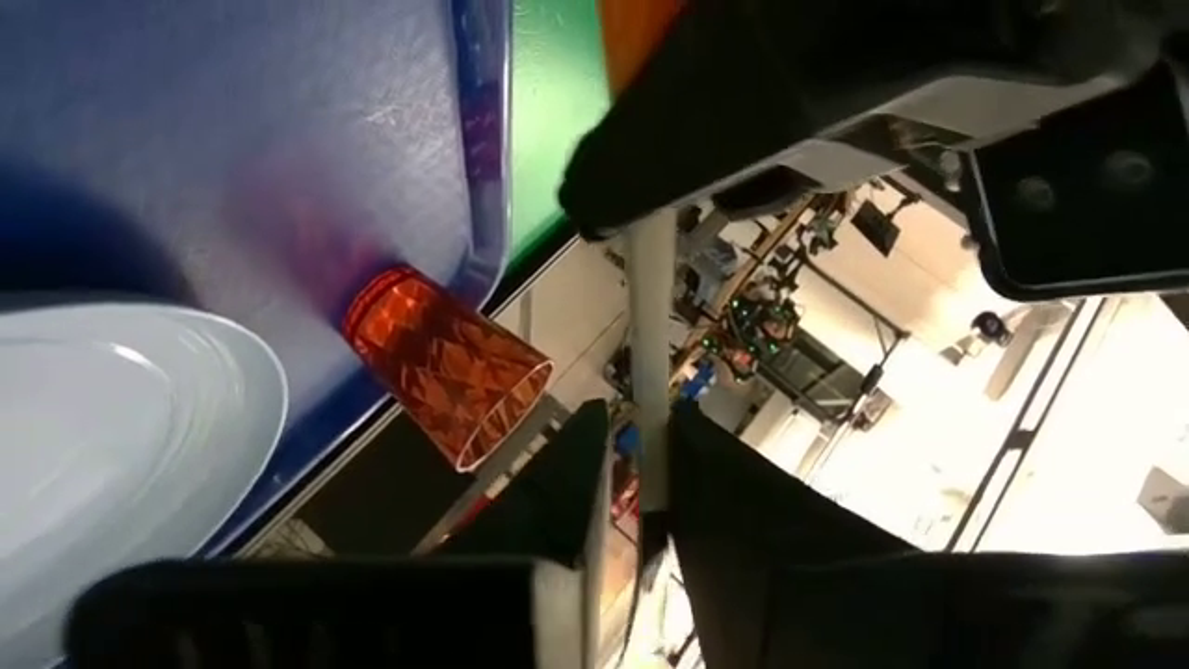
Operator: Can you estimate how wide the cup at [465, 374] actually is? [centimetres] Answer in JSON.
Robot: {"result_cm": 7.3}
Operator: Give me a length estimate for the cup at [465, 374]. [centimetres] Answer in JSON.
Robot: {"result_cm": 12.9}
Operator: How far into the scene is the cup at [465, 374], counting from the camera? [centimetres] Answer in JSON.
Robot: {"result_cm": 36.3}
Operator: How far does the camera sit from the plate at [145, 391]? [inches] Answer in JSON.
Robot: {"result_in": 10.8}
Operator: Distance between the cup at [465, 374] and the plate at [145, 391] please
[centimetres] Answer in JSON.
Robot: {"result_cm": 15.6}
